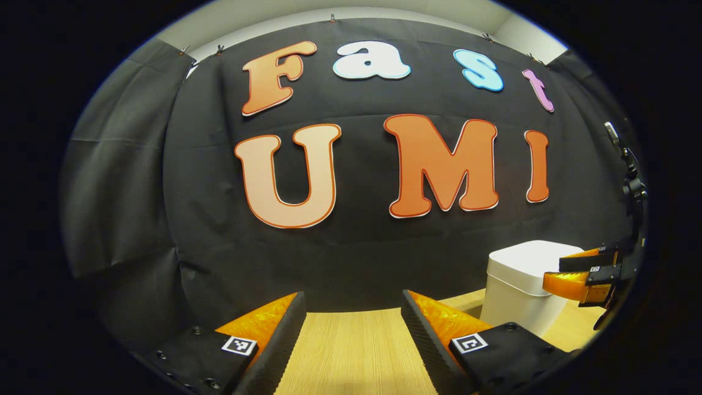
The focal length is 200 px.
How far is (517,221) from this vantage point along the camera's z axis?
0.489m

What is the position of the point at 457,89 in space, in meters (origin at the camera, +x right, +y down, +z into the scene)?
(0.336, -0.400, 0.475)

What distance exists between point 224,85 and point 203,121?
18.3 cm

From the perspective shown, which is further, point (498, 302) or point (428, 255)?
point (428, 255)

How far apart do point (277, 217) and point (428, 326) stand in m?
0.491

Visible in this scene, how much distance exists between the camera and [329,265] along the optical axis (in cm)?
51.8

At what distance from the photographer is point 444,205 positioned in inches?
19.54

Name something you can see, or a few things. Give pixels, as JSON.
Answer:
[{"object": "bin", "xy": [522, 286]}, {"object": "lid", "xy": [528, 255]}]

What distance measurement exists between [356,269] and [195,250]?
0.482 m

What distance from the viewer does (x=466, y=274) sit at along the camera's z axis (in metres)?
0.513

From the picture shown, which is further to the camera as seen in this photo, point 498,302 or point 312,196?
point 312,196

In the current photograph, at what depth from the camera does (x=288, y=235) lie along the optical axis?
0.515 meters

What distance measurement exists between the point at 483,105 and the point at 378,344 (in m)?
0.879

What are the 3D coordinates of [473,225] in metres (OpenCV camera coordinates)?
(0.365, 0.090, 0.500)

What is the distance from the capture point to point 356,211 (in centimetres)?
50.7

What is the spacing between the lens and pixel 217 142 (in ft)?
1.571

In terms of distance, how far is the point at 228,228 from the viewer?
50.0 cm

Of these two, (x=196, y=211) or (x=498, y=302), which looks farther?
(x=196, y=211)
